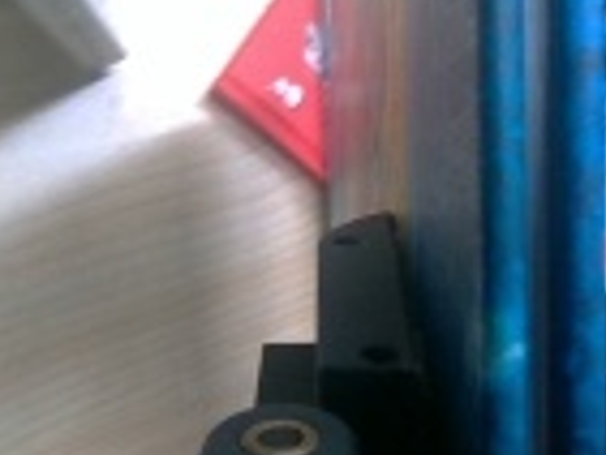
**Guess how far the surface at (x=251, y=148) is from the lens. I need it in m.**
I'd estimate 0.394 meters.

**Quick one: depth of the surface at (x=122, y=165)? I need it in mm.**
Close to 366 millimeters.

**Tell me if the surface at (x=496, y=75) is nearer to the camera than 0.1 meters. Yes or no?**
Yes

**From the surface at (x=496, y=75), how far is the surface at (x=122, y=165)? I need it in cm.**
About 31.2 centimeters.

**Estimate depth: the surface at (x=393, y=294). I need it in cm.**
It's roughly 9.9 centimeters from the lens.

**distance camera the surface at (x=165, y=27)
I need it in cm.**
It's 38.4 centimeters away.

